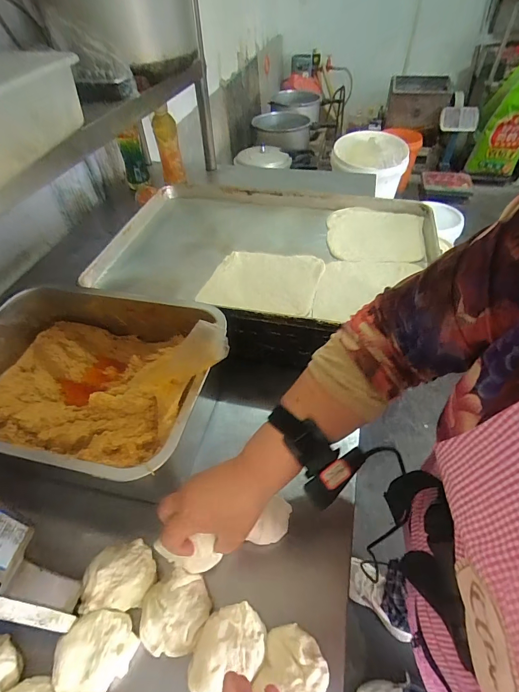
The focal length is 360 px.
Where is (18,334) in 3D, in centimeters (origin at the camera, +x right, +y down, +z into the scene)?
(-37.8, -1.8, 56.3)

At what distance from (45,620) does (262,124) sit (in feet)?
7.62

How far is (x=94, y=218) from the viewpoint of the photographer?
3.485 ft

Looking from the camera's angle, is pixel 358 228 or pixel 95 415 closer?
pixel 95 415

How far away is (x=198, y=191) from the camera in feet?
2.72

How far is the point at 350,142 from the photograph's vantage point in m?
1.57

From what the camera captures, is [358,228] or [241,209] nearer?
[358,228]

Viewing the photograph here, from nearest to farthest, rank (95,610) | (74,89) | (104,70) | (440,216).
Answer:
(95,610), (74,89), (104,70), (440,216)

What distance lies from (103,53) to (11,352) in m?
0.55

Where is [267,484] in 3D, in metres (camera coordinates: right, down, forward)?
(0.008, 0.135, 0.348)

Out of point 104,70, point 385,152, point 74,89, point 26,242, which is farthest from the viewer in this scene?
point 385,152

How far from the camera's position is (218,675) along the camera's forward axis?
341 mm

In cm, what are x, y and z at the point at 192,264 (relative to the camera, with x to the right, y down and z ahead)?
(-12.5, -15.3, 67.3)

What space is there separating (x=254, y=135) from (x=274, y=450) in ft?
6.79

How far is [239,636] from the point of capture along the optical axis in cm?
35.7

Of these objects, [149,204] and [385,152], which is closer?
[149,204]

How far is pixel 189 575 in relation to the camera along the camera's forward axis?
1.294ft

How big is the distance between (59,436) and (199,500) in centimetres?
20.2

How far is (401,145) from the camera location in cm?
140.3

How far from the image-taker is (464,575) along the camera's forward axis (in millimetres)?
256

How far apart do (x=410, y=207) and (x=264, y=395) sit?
50.8 centimetres

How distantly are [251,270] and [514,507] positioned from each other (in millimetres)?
531

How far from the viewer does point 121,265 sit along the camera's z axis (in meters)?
0.67
